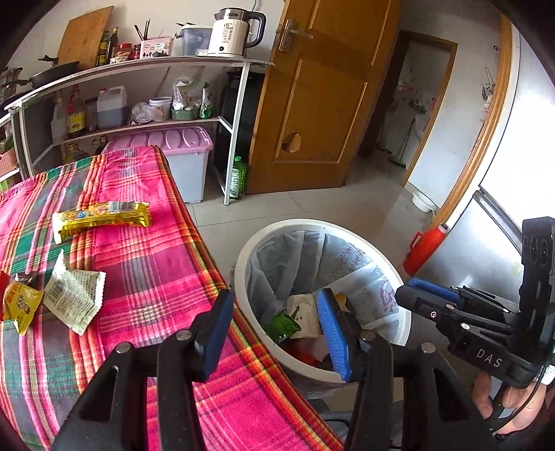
So how far away from us is the spot at (273, 172) in this picture? Give it in cm. Format: JSON
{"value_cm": 116}

So how far away from us is the spot at (328, 191) in this picture? Give it in cm. Format: JSON
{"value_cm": 145}

So how far away from us is the spot at (141, 98) in this picture? Give it in cm. Format: JSON
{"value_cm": 80}

So how far away from us is the spot at (329, 202) in this picture? Give it in cm. Format: JSON
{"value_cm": 135}

So how far away from us is the spot at (364, 281) in this picture? Give it in cm. Format: JSON
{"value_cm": 32}

So how far away from us is the spot at (154, 118) in this picture? Give it in cm. Format: JSON
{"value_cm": 82}

Give me the range from the camera to the spot at (147, 315). Give it in cm. Format: JSON
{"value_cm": 13}

